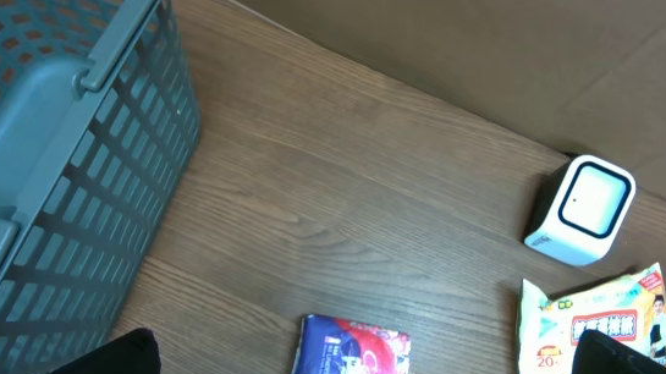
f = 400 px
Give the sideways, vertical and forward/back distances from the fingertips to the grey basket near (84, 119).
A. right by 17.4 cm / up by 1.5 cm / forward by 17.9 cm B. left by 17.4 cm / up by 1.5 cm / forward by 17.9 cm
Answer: B. left by 17.4 cm / up by 1.5 cm / forward by 17.9 cm
